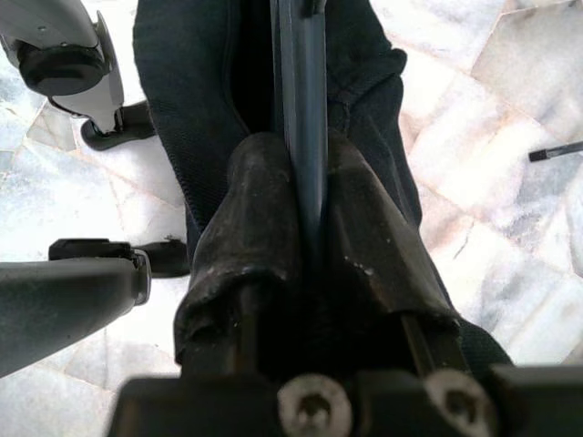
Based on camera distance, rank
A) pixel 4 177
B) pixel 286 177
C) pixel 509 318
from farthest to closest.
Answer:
pixel 509 318 → pixel 4 177 → pixel 286 177

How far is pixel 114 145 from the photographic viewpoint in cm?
70.2

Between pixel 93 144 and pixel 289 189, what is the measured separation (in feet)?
2.40

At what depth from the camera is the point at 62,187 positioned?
0.70 m

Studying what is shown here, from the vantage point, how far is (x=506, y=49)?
84.0 centimetres

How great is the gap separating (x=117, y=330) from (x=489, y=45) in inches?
39.68

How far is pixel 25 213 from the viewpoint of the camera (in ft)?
2.27

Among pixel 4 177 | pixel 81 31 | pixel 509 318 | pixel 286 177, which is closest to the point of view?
pixel 286 177

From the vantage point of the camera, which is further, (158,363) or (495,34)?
(495,34)

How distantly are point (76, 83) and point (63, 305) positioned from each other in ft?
0.83

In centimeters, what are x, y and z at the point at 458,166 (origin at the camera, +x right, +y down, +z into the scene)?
(37.2, -10.6, 81.5)

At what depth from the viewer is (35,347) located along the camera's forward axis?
0.830ft

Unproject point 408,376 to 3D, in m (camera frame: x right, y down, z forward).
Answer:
(0.020, 0.028, 0.064)

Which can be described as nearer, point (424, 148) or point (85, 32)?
point (85, 32)

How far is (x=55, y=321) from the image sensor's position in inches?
10.48

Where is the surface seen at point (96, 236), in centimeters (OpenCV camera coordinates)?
(-37.5, 4.3, 70.4)

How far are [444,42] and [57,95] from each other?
0.78m

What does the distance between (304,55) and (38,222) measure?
31.28 inches

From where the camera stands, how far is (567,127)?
2.771ft

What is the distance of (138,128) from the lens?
0.70m

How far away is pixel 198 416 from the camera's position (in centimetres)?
5.7

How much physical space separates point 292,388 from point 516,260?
91.4 centimetres
